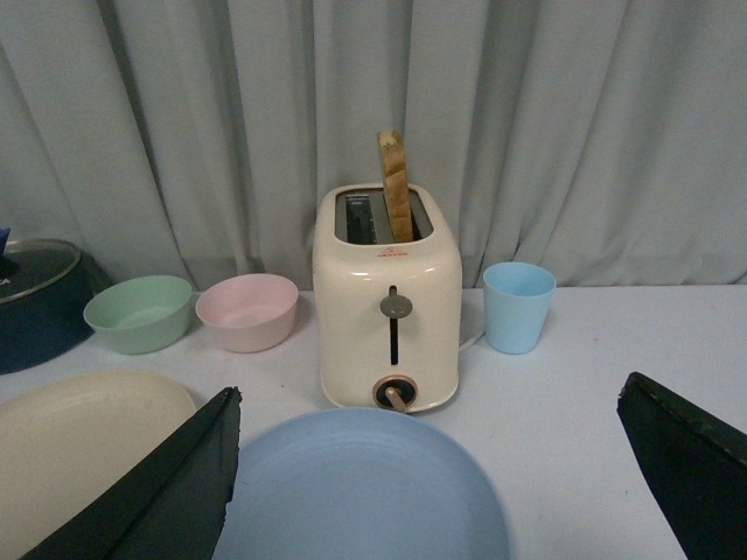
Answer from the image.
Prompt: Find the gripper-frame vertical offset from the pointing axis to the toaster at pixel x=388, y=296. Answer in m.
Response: down 0.116

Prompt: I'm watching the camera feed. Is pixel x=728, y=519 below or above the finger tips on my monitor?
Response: Below.

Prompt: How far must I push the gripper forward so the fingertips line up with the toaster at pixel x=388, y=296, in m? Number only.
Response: 0.229

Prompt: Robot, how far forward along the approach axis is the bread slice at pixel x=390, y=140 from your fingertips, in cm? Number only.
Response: 34.2

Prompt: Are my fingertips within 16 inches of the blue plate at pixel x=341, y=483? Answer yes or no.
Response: Yes.

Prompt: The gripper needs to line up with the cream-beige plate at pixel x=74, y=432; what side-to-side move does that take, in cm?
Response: left 28.4

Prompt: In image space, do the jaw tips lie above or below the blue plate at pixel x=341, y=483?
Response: Above.

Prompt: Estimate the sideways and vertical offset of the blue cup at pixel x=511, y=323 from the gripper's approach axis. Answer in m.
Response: right 0.136 / down 0.211

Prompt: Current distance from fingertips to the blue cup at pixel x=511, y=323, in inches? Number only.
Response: 16.3

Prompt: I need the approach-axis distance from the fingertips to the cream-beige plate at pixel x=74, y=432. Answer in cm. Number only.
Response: 22.2

